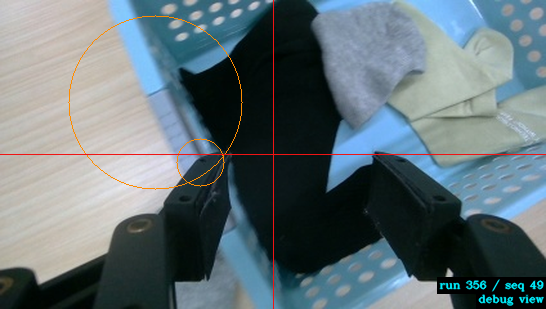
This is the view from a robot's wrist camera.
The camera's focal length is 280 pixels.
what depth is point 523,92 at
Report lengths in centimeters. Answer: 23.8
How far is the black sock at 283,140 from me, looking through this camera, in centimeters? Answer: 21.6
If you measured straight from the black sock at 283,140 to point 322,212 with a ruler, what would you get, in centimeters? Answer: 6.2
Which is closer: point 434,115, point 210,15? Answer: point 210,15
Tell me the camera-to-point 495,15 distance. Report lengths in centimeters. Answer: 24.2
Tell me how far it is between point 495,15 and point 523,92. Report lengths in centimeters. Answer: 7.2
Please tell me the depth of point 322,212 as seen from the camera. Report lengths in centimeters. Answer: 21.5
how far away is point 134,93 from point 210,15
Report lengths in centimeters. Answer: 8.6
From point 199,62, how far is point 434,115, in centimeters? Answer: 19.9
